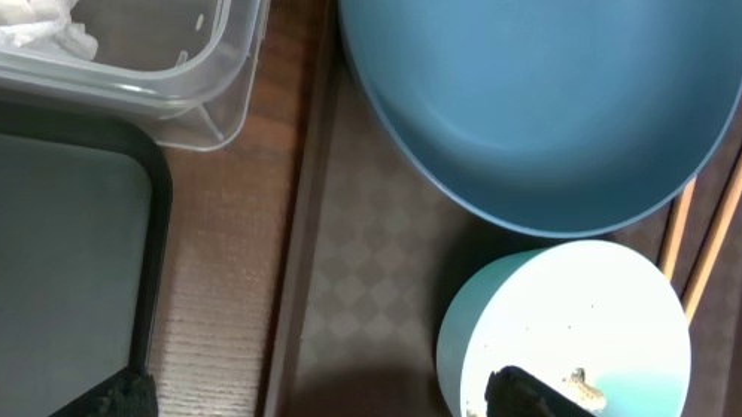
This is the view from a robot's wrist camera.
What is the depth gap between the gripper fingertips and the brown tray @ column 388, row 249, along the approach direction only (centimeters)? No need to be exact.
13cm

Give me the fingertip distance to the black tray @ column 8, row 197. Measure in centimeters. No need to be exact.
16cm

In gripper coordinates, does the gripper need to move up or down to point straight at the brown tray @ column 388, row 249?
down

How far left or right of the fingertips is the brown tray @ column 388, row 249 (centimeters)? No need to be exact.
3cm right

